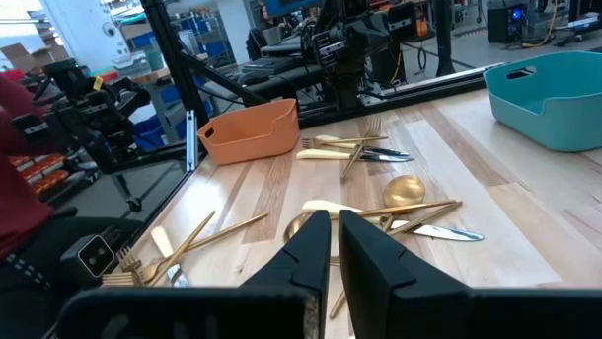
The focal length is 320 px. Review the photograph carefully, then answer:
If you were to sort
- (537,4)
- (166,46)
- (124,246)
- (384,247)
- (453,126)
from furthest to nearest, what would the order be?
(537,4) → (166,46) → (453,126) → (124,246) → (384,247)

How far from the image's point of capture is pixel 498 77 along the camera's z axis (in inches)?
20.84

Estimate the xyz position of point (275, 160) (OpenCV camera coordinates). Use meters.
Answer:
(-0.049, -0.018, 0.626)

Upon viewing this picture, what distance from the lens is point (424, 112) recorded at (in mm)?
648

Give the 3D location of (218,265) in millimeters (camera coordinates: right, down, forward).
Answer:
(-100, 116, 390)

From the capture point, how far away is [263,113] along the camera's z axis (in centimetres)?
73.9

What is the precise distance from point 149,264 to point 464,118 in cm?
56.5

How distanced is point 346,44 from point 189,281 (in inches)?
16.79

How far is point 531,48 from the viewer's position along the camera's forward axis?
3.394m

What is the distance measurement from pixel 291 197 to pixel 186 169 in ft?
1.068

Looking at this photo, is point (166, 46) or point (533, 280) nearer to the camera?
point (533, 280)

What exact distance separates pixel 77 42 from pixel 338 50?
4021mm

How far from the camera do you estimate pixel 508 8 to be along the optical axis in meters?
3.649

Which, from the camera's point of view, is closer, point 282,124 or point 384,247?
point 384,247

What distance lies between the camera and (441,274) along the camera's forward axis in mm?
64

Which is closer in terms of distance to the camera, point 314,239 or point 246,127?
point 314,239

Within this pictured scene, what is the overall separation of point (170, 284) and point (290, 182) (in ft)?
0.768

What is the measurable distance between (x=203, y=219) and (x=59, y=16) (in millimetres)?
4096

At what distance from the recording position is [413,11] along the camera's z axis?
0.535 meters

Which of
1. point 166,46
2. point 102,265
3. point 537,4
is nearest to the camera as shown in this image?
point 102,265

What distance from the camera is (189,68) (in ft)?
2.440

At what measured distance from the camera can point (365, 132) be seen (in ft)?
2.067

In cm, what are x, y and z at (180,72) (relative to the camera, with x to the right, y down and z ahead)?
(-27.6, -22.1, 73.0)
